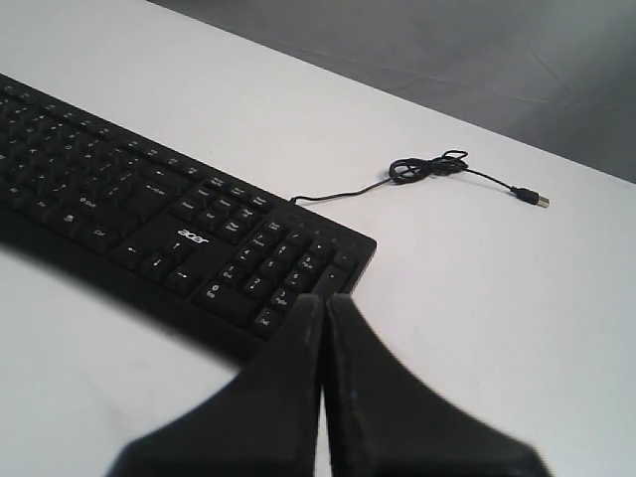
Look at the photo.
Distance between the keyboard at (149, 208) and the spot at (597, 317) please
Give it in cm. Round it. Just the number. 36
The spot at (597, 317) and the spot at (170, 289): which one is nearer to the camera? spot at (170, 289)
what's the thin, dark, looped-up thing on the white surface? It's a bundled USB cable.
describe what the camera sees A black Acer keyboard lies on a white surface with its bundled USB cable stretched out behind it, and a dark gripper pokes in from the bottom.
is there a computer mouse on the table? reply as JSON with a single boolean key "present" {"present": false}
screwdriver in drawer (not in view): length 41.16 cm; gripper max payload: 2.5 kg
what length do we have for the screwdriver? 41.16 cm
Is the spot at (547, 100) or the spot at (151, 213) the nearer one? spot at (151, 213)
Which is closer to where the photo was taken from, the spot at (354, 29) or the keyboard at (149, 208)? keyboard at (149, 208)
